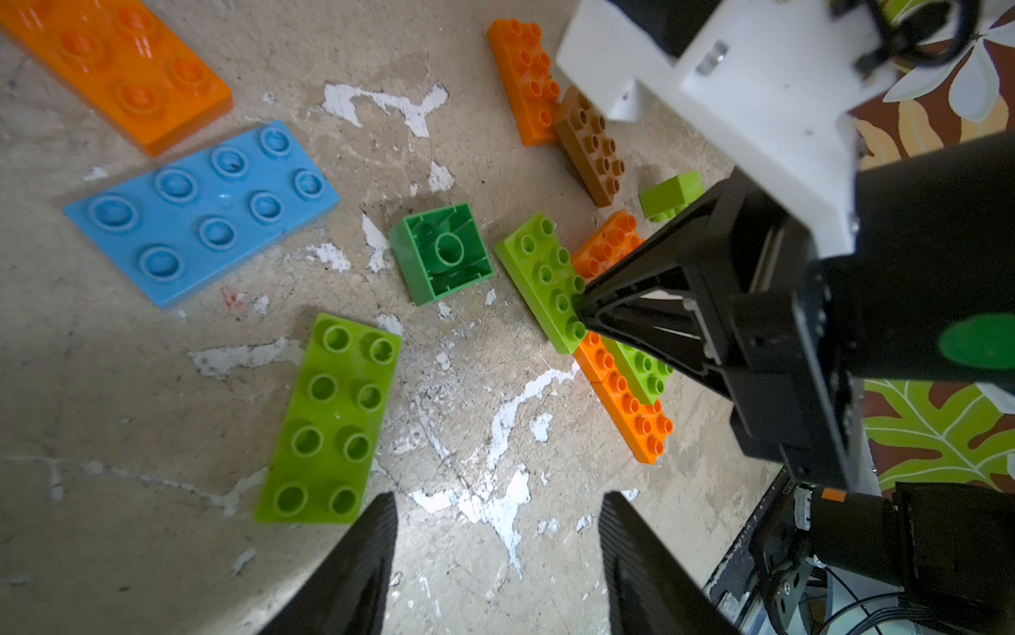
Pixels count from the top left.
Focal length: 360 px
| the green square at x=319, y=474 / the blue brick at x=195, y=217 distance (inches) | 3.3 |
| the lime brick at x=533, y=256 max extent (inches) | 2.4 |
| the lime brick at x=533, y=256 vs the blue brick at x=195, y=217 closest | blue brick |
